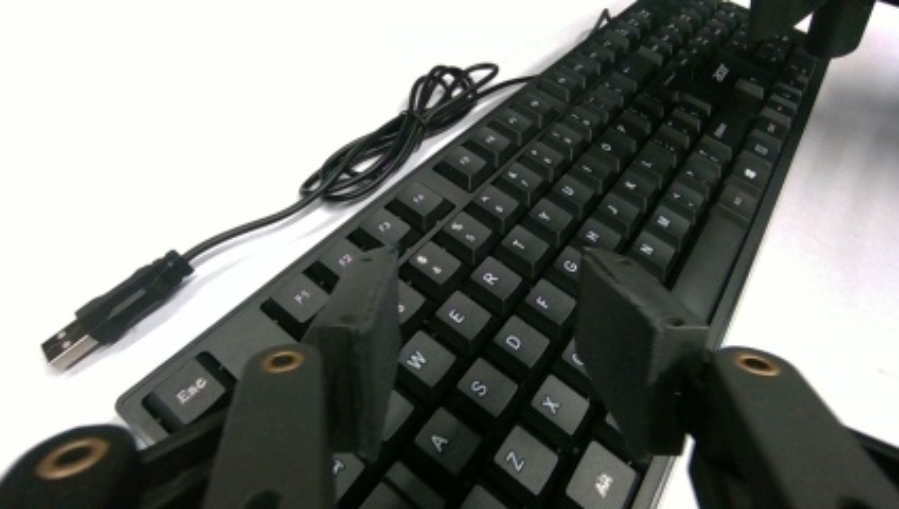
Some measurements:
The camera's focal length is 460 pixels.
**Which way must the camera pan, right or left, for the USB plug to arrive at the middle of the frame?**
left

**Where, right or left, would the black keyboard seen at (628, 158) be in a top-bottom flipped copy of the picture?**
right

